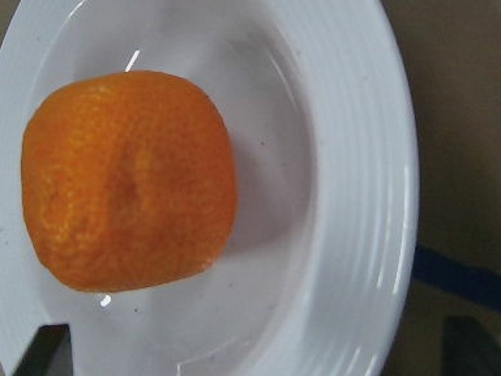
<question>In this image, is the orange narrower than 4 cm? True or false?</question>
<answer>false</answer>
